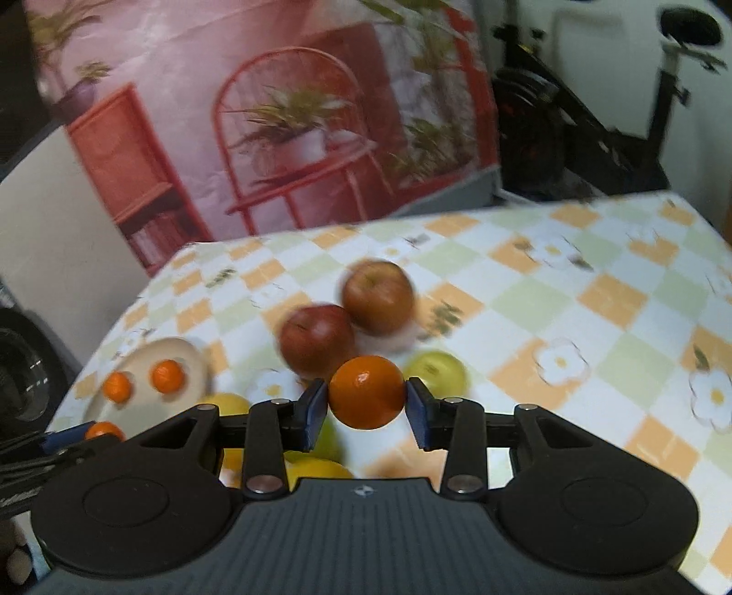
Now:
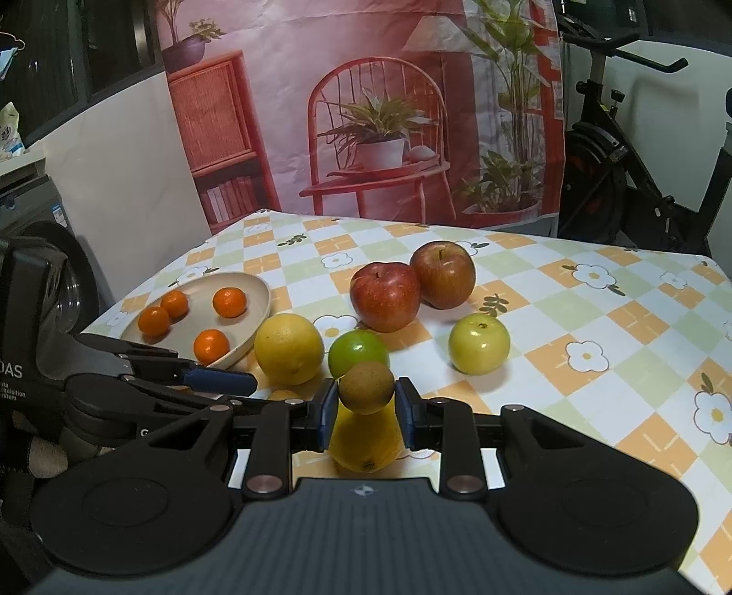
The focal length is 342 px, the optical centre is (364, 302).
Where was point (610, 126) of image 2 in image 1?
[536, 66]
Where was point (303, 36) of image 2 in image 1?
[192, 49]
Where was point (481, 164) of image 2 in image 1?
[407, 134]
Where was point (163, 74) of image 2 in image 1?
[61, 128]
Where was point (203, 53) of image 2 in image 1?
[95, 95]
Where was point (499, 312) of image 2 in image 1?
[451, 326]
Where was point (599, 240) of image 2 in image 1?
[545, 184]
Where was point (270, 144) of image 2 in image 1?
[183, 170]
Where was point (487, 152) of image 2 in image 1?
[410, 120]
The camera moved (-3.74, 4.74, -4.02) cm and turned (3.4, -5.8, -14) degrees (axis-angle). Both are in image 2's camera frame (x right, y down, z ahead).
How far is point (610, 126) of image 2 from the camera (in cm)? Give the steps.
In image 1: (536, 66)
Lens distortion: too large to triangulate
Estimated depth ≈ 84.3 cm
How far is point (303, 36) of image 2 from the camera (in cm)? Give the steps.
In image 1: (192, 49)
Lens distortion: too large to triangulate
Estimated depth ≈ 67.0 cm
